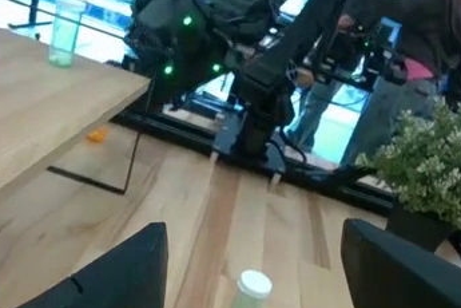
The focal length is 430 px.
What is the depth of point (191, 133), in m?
0.752
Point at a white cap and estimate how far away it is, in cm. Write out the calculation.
Location: (255, 285)
Endpoints: (238, 284), (271, 284)
Size in pixels = 271 − 238 = 33 px
True size ≈ 2.9 cm
Distance = focal length × true size / size in pixels = 430 × 2.9 / 33 = 37.8 cm
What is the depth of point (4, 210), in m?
0.433
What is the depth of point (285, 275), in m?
0.490
